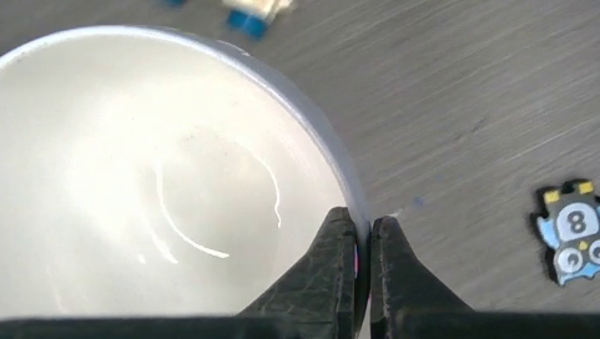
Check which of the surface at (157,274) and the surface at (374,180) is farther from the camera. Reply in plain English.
Seen from the camera, of the surface at (157,274) and the surface at (374,180) the further one is the surface at (374,180).
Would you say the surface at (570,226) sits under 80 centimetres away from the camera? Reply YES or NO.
YES
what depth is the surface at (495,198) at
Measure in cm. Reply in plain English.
Along the camera's viewing axis, the surface at (495,198) is 38.4 centimetres out.
